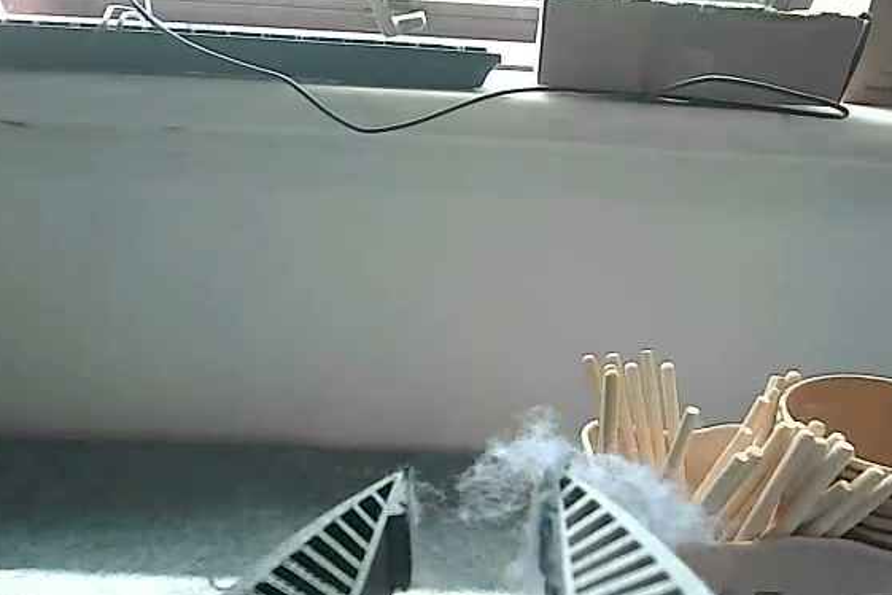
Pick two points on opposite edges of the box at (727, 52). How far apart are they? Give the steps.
True span ≈ 18.8 cm
Edge pixels: (540, 40), (858, 62)
Span in the image = √((858 − 540)² + (62 − 40)²) = 319 px
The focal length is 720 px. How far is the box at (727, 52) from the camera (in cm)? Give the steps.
Distance = focal length × true span ÷ span in the image = 720 × 18.8 ÷ 319 = 42.4 cm
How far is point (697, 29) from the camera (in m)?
0.410
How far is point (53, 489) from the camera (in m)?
0.507
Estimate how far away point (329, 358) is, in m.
0.540
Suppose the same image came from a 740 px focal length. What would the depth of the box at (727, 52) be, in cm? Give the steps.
Distance = focal length × true span ÷ span in the image = 740 × 18.8 ÷ 319 = 43.6 cm
